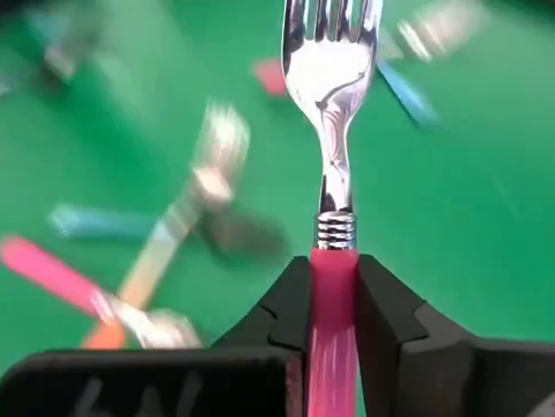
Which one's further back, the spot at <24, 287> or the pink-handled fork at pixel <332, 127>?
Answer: the spot at <24, 287>
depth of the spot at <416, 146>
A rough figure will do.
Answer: approx. 10 inches
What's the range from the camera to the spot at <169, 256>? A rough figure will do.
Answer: approx. 10 inches
